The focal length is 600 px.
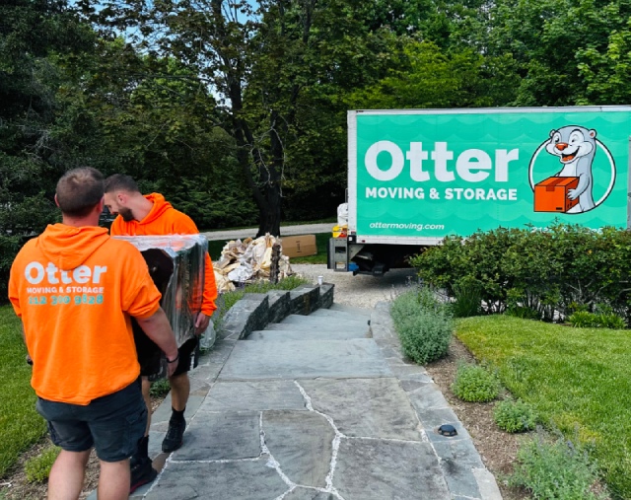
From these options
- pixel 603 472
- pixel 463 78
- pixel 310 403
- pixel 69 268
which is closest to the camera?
pixel 69 268

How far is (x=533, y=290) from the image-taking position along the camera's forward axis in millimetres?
7113

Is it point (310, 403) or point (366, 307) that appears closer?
point (310, 403)

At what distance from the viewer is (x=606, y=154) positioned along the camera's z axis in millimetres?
11164

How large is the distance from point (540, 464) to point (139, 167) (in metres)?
16.3

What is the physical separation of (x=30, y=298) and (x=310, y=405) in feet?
7.91

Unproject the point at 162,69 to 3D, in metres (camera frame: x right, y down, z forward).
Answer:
(-4.37, -5.14, 17.00)

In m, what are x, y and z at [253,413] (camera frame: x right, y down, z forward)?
(-0.43, 1.13, 4.13)

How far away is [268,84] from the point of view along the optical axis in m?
16.3

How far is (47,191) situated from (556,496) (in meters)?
13.4

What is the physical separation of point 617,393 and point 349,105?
16.8 meters

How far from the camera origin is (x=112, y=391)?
2.38 m

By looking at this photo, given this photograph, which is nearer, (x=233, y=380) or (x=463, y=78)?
(x=233, y=380)

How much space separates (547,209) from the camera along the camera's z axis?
11523 mm

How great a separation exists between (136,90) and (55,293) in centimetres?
1579

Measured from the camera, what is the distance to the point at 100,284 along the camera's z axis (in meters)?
2.31

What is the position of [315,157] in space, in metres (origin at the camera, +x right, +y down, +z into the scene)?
(0.02, -3.33, 21.44)

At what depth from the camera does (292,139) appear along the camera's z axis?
18.4 m

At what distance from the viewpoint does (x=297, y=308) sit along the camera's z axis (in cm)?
982

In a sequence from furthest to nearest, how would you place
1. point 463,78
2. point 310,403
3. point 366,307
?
point 463,78 → point 366,307 → point 310,403

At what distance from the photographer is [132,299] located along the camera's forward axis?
2.36 meters

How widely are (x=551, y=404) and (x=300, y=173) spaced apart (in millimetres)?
15080
